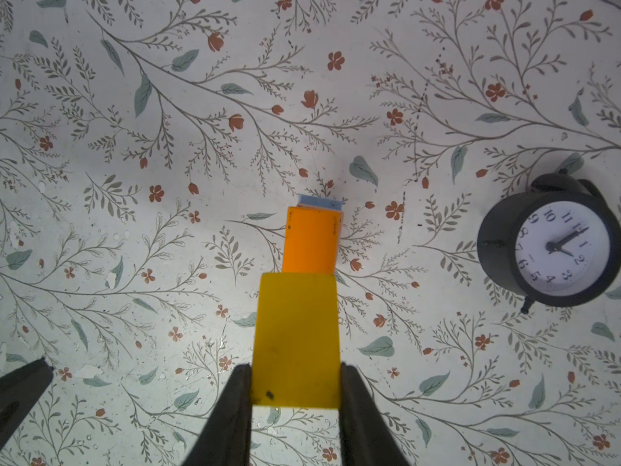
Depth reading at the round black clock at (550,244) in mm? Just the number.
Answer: 234
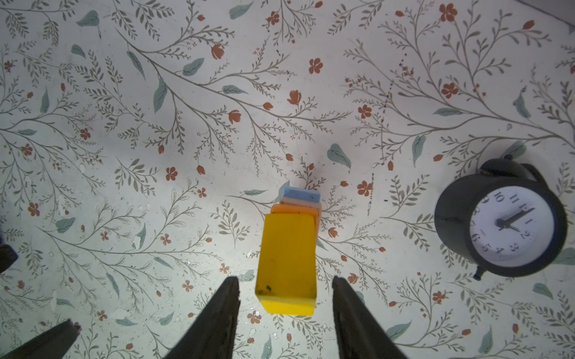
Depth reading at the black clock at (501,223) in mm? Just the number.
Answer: 190
